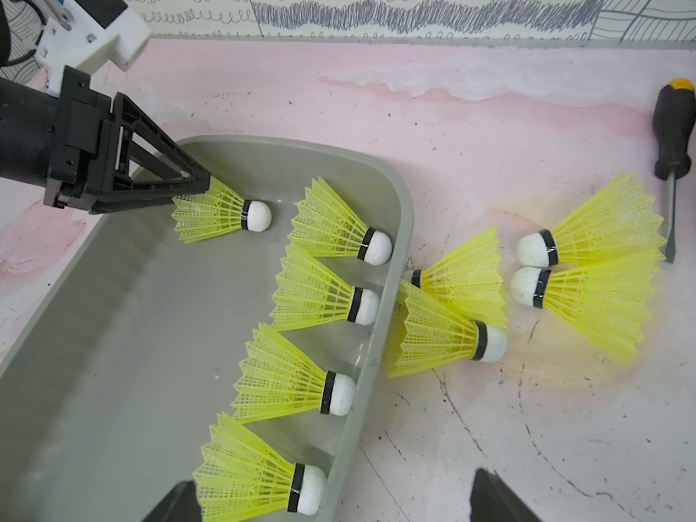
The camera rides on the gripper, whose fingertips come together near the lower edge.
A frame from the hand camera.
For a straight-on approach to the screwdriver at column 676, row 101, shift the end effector 10.6 inches to the right and 3.2 inches up.
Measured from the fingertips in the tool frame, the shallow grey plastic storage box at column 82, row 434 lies 7.9 inches to the left, 5.5 inches down and 5.9 inches forward.
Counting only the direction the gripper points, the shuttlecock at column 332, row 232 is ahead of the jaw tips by 8.3 inches.
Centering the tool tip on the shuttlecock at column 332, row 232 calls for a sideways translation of 0.1 inches to the left.
